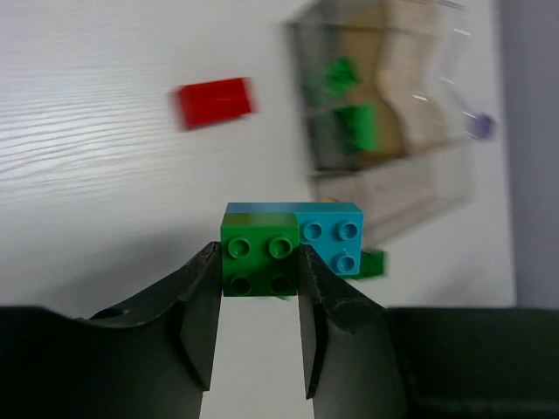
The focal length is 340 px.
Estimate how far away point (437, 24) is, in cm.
51.7
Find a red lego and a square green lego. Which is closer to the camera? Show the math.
Red lego: at (212, 102), depth ≈ 28.2 cm
Square green lego: at (258, 242), depth ≈ 13.6 cm
Depths: 13.6 < 28.2
Closer: square green lego
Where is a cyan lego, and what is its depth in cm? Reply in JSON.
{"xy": [330, 224], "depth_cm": 15.8}
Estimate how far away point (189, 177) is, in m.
0.292
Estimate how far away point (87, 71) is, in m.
0.245
